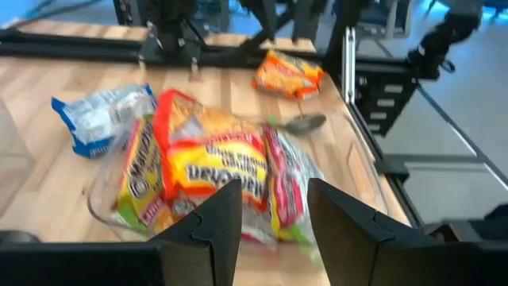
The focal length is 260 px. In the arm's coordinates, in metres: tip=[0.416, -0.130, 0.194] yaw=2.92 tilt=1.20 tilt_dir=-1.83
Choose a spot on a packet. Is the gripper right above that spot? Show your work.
Packet: pixel (94, 115)
Going straight down, the gripper lands: below the image
Offset right in the image ≈ -0.223 m
Offset up in the image ≈ 0.225 m
Image right, in the arm's axes = (cos(yaw), sin(yaw)) = (cos(2.92), sin(2.92)) = (-0.976, 0.220)
Image up, in the arm's axes = (-sin(yaw), cos(yaw)) = (-0.220, -0.976)
Move = offset right * image right + offset up * image up = -0.223 * (-0.976, 0.220) + 0.225 * (-0.220, -0.976) = (0.168, -0.269) m
Goal = tip + move = (0.416, -0.130) + (0.168, -0.269) = (0.584, -0.399) m
Length of the move = sqrt(0.168^2 + (-0.269)^2) = 0.317 m
Lined up (within 0.02 m)? 0.317 >= 0.02, so no
